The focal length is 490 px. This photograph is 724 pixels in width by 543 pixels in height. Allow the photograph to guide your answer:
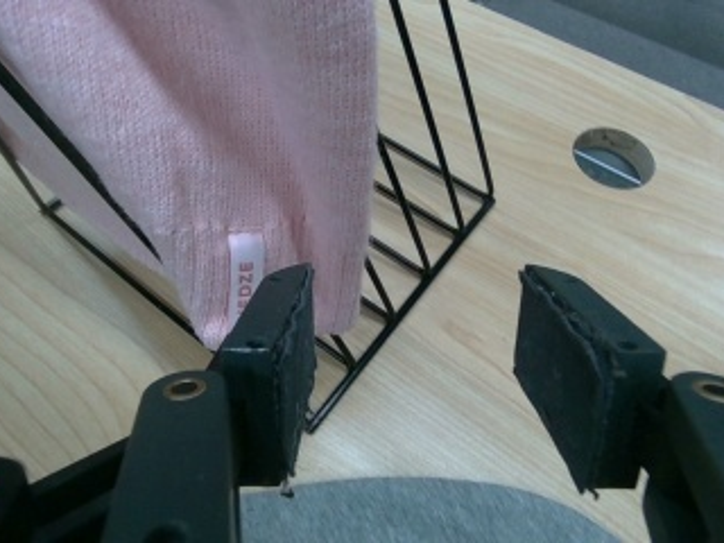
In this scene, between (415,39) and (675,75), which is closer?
(415,39)

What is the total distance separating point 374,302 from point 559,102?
0.191 m

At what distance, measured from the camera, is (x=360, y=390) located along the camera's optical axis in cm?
22.4

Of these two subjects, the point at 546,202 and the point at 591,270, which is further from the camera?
the point at 546,202

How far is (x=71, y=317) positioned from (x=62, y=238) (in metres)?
0.049

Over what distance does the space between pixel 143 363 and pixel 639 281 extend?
0.822ft

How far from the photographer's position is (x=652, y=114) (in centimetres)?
31.5

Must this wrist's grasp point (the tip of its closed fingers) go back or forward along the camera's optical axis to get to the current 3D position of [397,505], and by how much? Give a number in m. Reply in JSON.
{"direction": "forward", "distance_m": 0.082}

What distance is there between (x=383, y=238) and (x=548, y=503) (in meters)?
0.145

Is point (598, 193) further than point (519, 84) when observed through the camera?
No

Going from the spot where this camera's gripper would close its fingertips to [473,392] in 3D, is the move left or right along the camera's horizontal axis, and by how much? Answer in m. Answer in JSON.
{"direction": "right", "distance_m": 0.040}

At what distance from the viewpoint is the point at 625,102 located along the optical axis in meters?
0.320

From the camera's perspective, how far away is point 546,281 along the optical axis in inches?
3.72

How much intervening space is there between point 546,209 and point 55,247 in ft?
0.872

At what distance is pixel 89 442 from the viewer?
0.695 ft

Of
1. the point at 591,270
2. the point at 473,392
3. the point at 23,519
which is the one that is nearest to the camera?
the point at 23,519

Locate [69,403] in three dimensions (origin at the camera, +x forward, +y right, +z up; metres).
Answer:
(0.220, -0.130, -0.059)

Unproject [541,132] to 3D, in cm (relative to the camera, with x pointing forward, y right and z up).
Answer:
(30.5, 11.3, 8.7)

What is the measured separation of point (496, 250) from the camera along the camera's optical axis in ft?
0.860

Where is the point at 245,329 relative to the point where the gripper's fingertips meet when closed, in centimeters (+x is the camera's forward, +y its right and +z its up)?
(-3.5, -3.0, -0.3)

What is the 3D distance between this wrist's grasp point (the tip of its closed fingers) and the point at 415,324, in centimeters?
13.0

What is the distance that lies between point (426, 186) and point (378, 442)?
14.4 cm

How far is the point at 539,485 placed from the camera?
0.205m

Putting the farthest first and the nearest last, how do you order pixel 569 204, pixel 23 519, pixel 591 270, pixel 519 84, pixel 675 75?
pixel 675 75, pixel 519 84, pixel 569 204, pixel 591 270, pixel 23 519

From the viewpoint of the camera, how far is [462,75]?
226 millimetres

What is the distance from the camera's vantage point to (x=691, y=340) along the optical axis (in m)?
0.238

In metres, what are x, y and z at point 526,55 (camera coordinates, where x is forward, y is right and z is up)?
(0.341, 0.115, 0.152)
